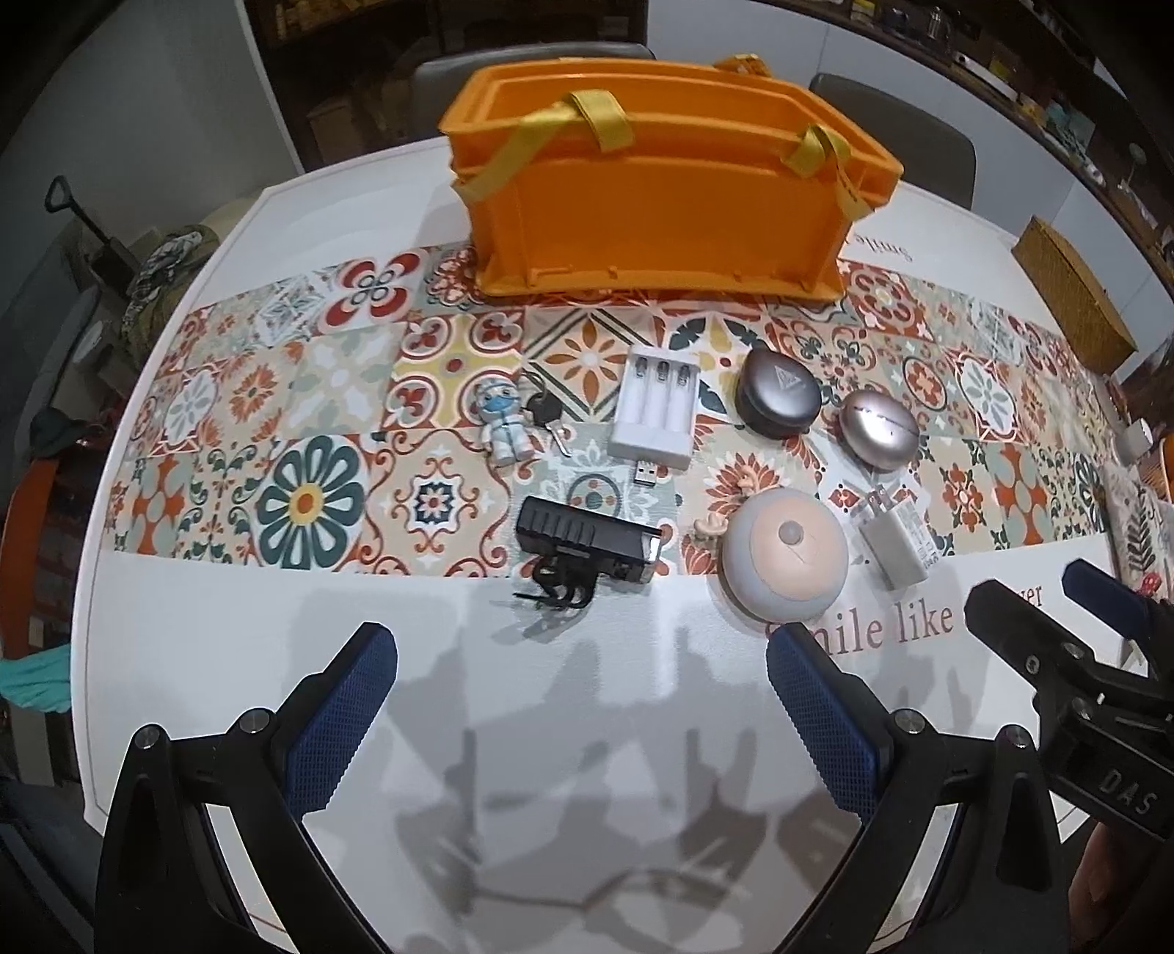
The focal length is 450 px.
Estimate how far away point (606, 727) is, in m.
0.205
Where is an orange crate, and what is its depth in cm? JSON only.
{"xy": [661, 199], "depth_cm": 23.3}
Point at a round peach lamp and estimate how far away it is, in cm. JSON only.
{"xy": [786, 562], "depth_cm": 20.1}
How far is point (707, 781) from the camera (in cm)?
19.3
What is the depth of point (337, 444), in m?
0.268
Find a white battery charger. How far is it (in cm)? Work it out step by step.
Location: (657, 415)
Endpoints: (619, 399), (695, 413)
Size in pixels = sqrt((695 - 619)^2 + (413 - 399)^2) = 77 px
Physical size: about 4.7 cm
Distance = focal length * physical size / size in pixels = 450 * 4.7 / 77 = 27.5 cm
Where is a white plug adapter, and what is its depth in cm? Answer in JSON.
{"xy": [899, 544], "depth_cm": 20.6}
